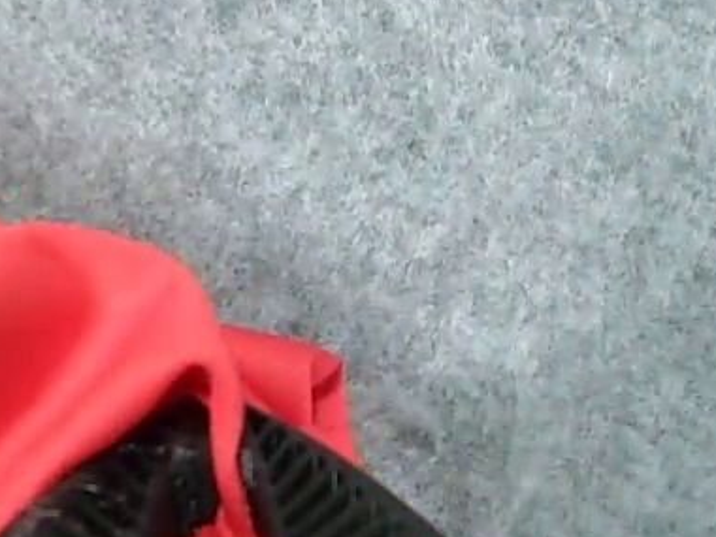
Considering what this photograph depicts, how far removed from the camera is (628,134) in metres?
0.186

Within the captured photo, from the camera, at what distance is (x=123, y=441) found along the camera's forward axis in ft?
0.396

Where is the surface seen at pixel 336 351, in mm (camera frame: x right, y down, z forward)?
(-4, 16, 166)

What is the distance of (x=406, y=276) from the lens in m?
0.171

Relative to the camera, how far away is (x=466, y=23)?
18.0cm

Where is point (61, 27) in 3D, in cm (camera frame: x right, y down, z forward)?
(-5.6, -4.6, 16.0)

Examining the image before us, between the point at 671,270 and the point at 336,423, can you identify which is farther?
the point at 671,270

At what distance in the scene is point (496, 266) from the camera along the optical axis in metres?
0.175

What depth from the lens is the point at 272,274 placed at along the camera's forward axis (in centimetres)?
16.4

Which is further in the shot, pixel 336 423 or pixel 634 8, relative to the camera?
pixel 634 8

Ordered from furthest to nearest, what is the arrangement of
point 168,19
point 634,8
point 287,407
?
point 634,8 > point 168,19 > point 287,407

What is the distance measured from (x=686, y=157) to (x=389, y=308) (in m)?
0.072

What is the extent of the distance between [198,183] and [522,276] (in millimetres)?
67

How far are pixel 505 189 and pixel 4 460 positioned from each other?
0.109 m

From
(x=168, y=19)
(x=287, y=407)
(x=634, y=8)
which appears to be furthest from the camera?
(x=634, y=8)

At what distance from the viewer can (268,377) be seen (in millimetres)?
144

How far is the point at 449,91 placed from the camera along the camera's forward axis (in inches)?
6.98

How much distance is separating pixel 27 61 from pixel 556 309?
0.114m

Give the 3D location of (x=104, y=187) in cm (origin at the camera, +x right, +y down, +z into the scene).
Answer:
(-4.8, -1.5, 15.9)

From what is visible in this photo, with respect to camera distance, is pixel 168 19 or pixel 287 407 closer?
pixel 287 407

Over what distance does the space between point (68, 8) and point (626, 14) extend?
114 mm

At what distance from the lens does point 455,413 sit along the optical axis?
0.557 ft
